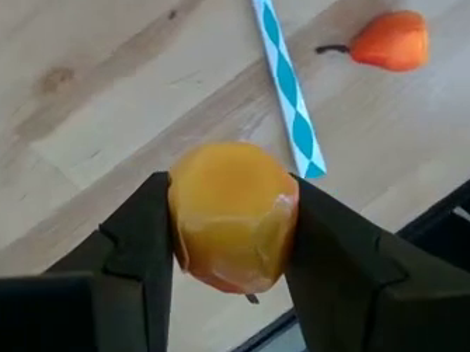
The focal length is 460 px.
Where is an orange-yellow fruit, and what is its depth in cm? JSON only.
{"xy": [232, 190], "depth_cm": 8.4}
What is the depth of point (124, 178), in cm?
22.9
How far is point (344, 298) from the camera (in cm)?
6.9
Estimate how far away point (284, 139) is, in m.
0.247
